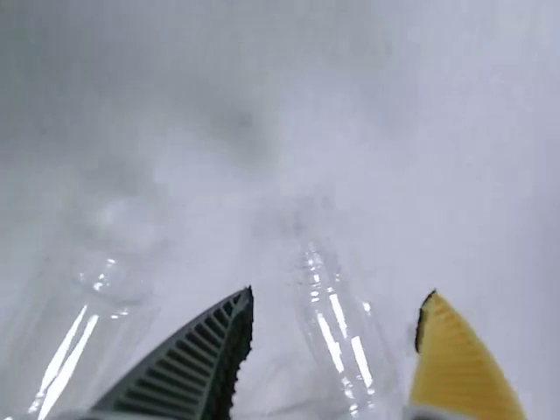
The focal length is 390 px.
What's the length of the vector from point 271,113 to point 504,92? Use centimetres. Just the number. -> 10.5
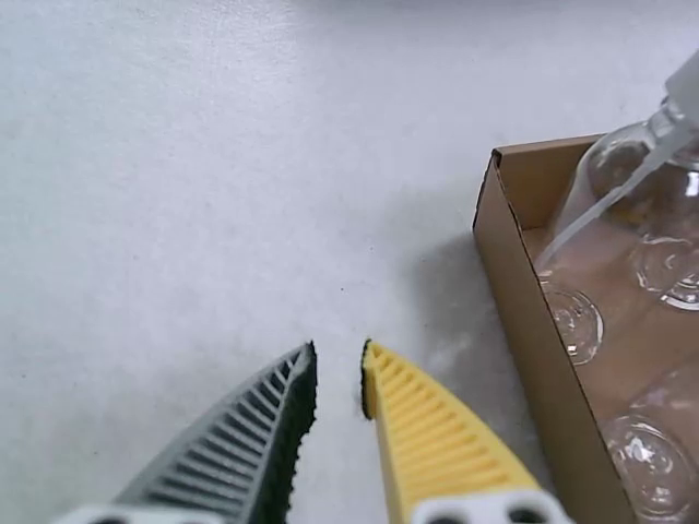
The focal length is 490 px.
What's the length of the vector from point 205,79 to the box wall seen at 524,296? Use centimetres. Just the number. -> 22.5
